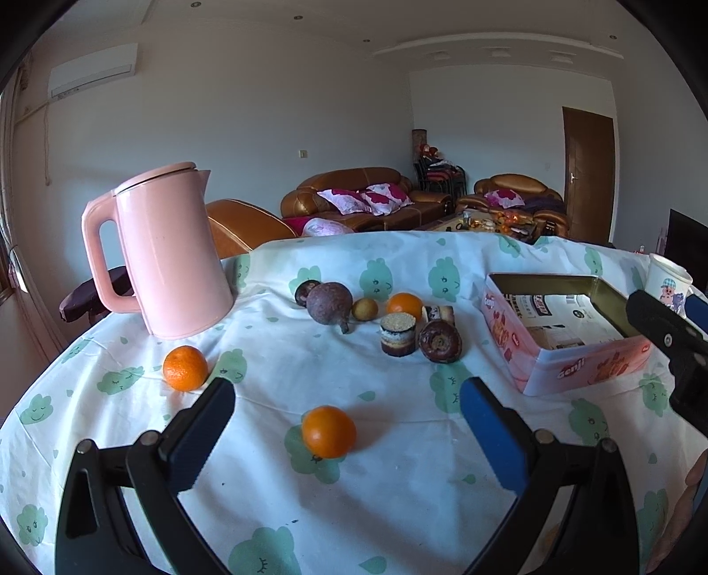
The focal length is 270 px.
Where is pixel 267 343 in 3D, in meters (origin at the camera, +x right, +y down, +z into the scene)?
(-0.084, 0.044, 0.281)

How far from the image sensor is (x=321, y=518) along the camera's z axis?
12.1cm

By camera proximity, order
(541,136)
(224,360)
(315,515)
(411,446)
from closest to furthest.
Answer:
(315,515), (411,446), (224,360), (541,136)

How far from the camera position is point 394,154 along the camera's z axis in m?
3.731

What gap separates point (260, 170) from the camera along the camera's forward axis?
2318mm

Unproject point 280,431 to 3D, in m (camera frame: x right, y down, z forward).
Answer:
(-0.049, 0.096, 0.182)

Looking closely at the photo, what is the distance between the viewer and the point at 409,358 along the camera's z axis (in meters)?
0.251

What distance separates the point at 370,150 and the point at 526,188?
7.554 ft

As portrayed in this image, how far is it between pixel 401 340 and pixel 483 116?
469.7cm

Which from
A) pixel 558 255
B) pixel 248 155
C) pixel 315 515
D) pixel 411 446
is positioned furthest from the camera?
pixel 248 155

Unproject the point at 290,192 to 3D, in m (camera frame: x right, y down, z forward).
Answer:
(-0.582, -1.143, 2.611)

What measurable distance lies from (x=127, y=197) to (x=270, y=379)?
271 mm

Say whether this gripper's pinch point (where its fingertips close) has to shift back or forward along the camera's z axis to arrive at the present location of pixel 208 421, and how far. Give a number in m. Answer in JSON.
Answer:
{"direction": "back", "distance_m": 0.053}

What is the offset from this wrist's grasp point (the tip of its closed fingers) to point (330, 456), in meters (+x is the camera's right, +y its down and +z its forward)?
(-0.010, 0.063, 0.021)

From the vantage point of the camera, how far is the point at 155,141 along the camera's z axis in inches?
58.23

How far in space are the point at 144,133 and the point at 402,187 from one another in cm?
315.2

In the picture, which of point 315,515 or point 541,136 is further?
point 541,136

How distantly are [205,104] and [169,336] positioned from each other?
8.060ft

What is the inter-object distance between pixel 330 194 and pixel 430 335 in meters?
2.462

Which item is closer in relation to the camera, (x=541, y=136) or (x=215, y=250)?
(x=215, y=250)

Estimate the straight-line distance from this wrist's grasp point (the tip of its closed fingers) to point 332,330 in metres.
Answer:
0.169

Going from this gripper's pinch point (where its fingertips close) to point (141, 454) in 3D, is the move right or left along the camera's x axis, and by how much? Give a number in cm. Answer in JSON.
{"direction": "left", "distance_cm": 5.6}

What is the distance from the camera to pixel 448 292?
342 millimetres

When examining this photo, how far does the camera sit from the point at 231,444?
0.168 metres

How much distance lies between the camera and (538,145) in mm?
2818

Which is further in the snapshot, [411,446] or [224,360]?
[224,360]

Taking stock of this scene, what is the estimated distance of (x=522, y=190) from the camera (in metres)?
2.997
